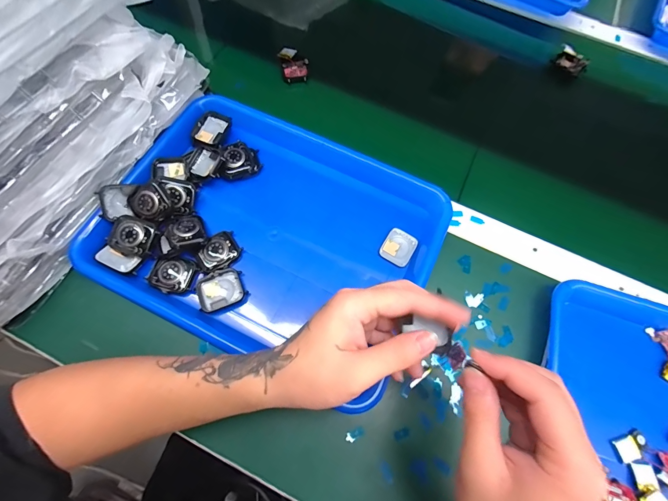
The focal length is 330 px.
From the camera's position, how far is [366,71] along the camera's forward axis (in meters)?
1.00

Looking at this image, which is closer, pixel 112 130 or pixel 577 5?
pixel 112 130

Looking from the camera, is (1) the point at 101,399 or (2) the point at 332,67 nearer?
(1) the point at 101,399

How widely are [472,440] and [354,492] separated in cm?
13.9

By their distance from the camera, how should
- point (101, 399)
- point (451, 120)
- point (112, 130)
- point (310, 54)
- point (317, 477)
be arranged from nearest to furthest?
1. point (101, 399)
2. point (317, 477)
3. point (112, 130)
4. point (310, 54)
5. point (451, 120)

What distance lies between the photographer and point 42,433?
0.24 meters

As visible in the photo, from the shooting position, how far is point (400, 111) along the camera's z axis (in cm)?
108.5

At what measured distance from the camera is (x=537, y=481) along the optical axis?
175 mm

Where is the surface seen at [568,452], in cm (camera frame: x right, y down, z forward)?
(12.2, 10.5, 17.0)

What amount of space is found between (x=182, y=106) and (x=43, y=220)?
18.1 centimetres

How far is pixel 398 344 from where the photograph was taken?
215 millimetres

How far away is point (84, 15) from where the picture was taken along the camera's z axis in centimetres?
27.4

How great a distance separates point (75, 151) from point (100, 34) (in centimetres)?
10.9

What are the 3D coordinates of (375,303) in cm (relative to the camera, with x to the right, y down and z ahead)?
(2.8, 3.5, 21.8)

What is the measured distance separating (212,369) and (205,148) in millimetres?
255

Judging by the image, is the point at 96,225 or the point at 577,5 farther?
the point at 577,5

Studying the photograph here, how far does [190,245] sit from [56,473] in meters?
0.20

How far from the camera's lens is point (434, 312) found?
0.720ft

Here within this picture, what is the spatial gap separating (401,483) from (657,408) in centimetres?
25.8

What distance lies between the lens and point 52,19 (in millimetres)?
256

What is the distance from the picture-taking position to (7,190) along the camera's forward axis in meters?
0.28

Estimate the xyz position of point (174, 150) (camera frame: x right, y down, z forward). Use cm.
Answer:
(-18.5, -11.5, 37.9)

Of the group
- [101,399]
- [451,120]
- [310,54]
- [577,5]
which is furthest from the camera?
[451,120]
